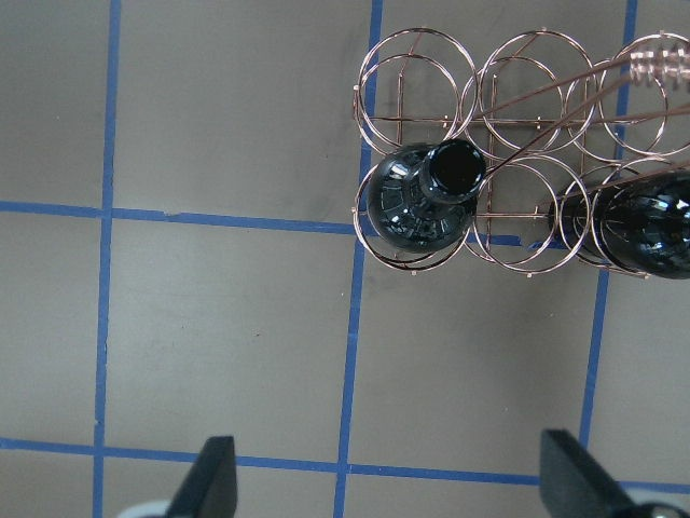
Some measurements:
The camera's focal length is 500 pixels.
In a straight line, how far is the basket at pixel (518,141) from the fingertips?
About 386 mm.

